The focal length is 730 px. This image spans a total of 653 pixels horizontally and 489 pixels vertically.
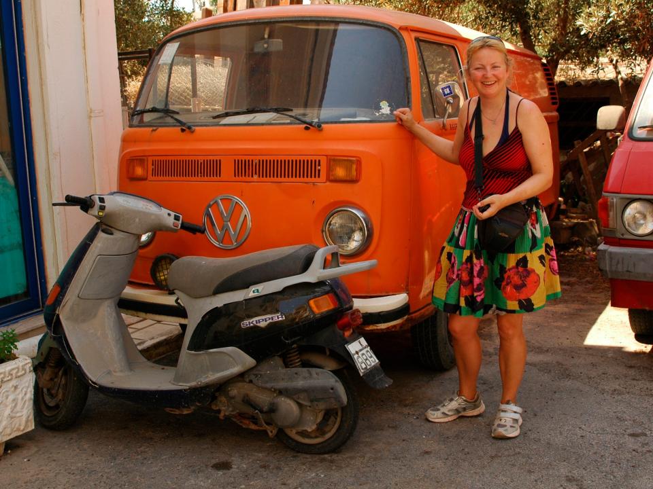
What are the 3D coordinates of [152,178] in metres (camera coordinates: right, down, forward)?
(-1.04, -0.40, 4.38)

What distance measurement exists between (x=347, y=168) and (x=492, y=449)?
1629 mm

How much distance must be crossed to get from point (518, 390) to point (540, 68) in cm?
384

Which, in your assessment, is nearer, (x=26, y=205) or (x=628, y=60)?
(x=26, y=205)

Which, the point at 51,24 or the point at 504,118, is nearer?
the point at 504,118

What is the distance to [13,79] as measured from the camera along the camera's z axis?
5.16 meters

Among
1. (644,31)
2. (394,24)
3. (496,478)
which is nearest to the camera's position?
(496,478)

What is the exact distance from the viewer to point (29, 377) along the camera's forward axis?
3.79m

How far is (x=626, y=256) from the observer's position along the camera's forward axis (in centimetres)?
441

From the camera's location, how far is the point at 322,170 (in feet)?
12.8

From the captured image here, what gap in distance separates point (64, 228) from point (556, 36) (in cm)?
631

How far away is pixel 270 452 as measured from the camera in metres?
3.73

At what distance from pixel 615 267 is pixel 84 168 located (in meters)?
3.87

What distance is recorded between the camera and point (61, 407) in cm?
401

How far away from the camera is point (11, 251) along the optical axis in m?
5.20

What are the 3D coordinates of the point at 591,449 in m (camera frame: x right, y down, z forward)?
(1.34, 1.04, 3.70)

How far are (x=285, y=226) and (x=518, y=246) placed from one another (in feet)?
4.08

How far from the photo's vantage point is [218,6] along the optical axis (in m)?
8.34

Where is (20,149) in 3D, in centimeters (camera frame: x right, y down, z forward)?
(-220, -69, 524)

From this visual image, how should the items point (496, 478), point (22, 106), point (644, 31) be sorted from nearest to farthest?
point (496, 478), point (22, 106), point (644, 31)

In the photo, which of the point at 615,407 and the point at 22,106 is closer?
the point at 615,407

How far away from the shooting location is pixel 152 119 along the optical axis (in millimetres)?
4629

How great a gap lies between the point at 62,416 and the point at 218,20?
8.35 ft
